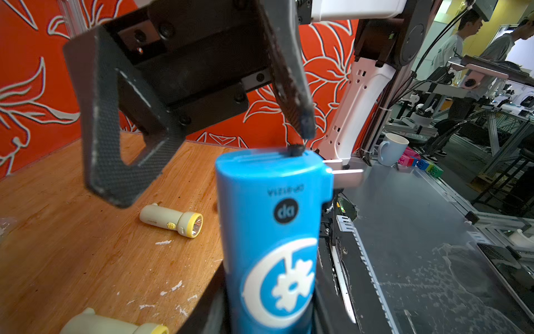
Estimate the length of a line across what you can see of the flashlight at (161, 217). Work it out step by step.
Actual span: about 12.4 cm
Opposite edges: (140, 212), (201, 227)
Apparent span = sqrt((201 - 140)^2 + (227 - 212)^2) = 63 px
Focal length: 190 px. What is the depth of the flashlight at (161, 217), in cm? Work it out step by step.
Depth = focal length * actual span / apparent span = 190 * 12.4 / 63 = 37.4 cm
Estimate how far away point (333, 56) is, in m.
0.62
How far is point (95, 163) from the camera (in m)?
0.06
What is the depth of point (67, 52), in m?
0.08
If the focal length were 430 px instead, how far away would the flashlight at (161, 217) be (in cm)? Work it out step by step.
Depth = focal length * actual span / apparent span = 430 * 12.4 / 63 = 84.6 cm
